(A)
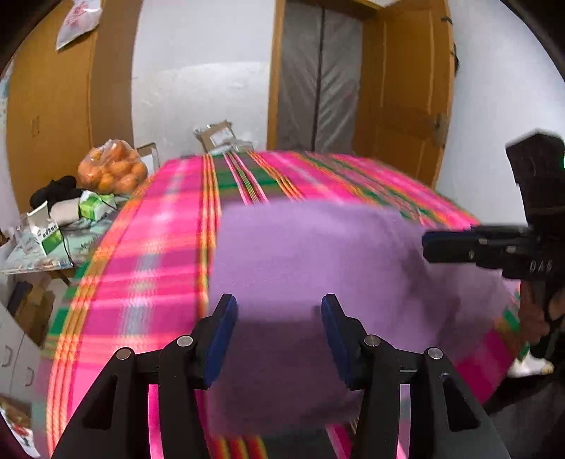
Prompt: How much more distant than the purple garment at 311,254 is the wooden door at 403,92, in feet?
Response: 2.6 ft

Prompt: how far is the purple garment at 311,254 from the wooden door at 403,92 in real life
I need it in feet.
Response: 4.8 ft

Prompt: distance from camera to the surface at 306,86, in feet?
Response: 4.7 ft

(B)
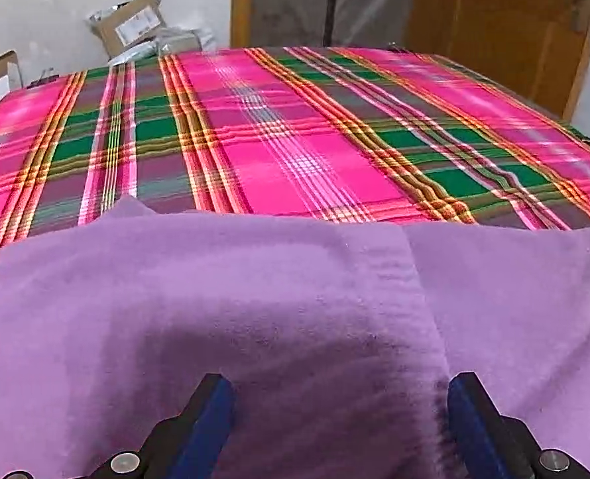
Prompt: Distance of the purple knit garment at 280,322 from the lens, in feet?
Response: 0.4 ft

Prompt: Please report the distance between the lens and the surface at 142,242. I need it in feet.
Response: 0.5 ft

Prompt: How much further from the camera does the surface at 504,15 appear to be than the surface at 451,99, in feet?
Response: 1.9 ft

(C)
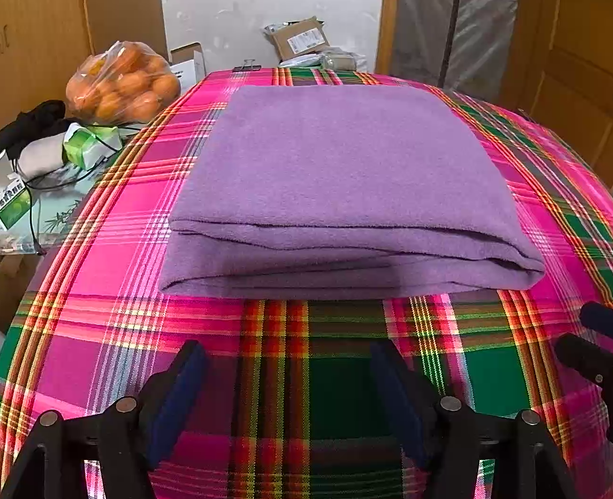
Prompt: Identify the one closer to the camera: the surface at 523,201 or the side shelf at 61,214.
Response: the surface at 523,201

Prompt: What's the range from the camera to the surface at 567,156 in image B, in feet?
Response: 1.1 ft

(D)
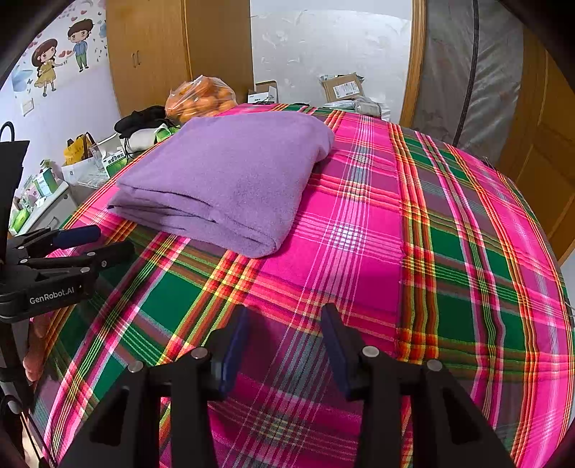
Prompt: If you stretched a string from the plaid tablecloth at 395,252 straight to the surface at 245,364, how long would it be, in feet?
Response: 0.4 ft

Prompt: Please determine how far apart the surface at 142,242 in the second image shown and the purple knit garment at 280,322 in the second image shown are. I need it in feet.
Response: 0.2 ft

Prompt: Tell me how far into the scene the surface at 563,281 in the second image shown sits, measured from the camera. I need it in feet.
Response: 0.6 ft

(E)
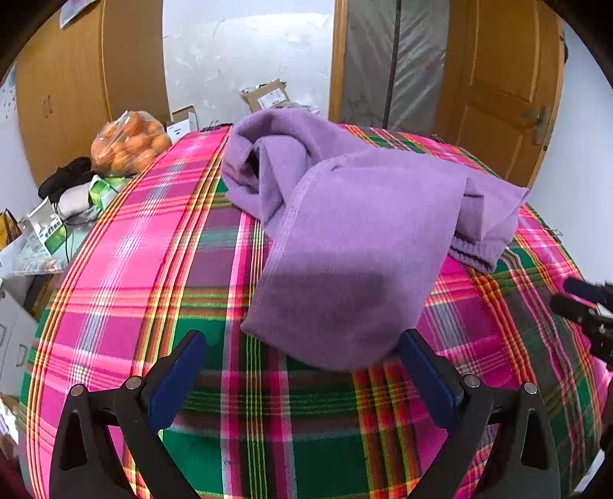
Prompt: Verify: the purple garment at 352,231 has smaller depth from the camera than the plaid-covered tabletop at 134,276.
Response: yes

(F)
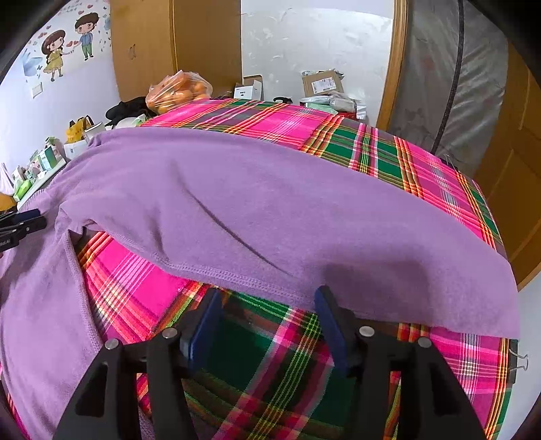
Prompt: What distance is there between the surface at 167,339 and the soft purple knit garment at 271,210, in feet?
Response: 0.4 ft

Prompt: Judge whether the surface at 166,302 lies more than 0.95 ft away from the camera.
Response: no

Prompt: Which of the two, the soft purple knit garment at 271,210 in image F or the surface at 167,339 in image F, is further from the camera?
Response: the soft purple knit garment at 271,210 in image F

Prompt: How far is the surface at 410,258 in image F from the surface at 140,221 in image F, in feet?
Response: 0.8 ft

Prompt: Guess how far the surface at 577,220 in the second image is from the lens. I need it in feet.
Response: 0.8 ft

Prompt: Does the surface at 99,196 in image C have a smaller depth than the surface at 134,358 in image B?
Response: no

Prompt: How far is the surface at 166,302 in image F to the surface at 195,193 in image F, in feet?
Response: 0.3 ft

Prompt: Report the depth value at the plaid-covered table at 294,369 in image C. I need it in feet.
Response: 0.4 ft

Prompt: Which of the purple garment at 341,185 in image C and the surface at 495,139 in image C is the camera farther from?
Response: the surface at 495,139 in image C

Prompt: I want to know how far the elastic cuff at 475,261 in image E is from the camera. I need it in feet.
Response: 0.6 ft

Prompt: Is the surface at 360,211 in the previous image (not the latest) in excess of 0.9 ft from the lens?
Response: no

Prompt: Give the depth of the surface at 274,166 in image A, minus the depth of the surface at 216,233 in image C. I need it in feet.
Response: 1.3 ft

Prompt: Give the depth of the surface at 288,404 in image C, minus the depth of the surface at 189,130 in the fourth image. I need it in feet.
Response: -0.4 ft

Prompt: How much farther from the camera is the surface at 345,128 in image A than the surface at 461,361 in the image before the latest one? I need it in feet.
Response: 5.2 ft

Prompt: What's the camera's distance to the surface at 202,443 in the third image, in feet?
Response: 0.3 ft

